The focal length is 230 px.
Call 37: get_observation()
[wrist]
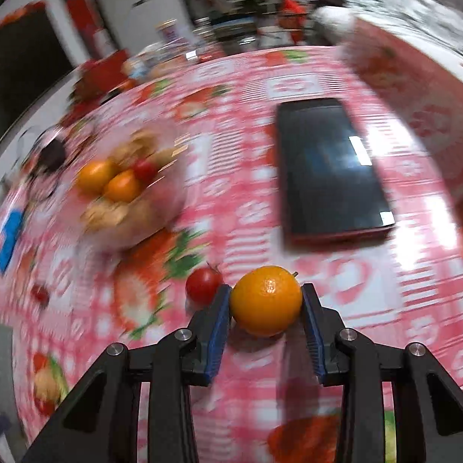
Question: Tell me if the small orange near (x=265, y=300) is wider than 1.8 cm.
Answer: yes

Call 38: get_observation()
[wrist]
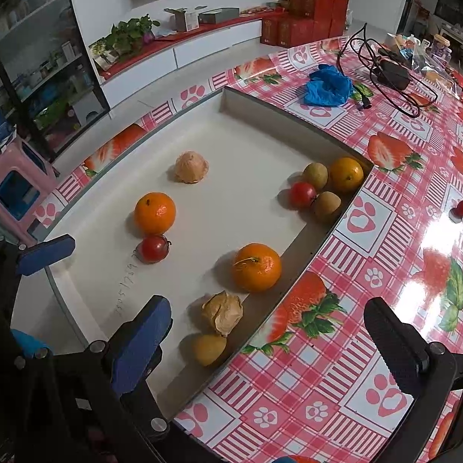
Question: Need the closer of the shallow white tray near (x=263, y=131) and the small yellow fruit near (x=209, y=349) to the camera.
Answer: the small yellow fruit

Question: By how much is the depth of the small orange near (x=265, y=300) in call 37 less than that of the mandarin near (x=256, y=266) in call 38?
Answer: 5.9 cm

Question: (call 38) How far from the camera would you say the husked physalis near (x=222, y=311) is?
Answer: ~14.6 cm

